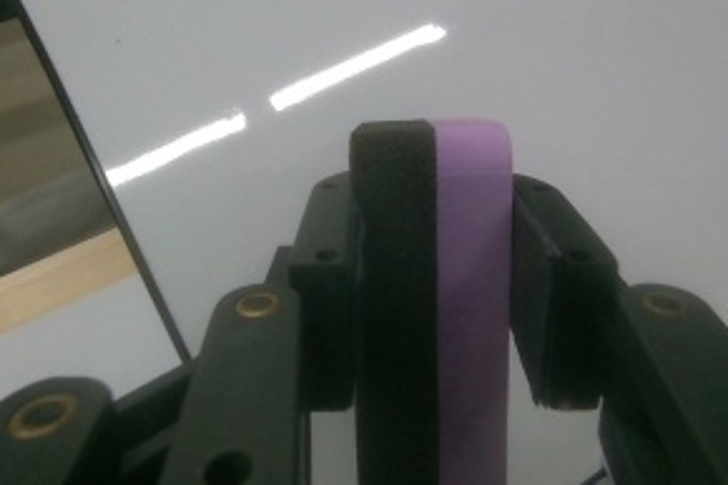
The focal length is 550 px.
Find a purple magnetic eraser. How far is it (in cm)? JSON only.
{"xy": [473, 149], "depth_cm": 9.4}
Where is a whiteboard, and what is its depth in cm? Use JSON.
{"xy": [666, 21], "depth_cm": 24.5}
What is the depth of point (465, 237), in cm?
9.3
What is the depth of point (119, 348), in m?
0.326
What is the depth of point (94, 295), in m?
0.362
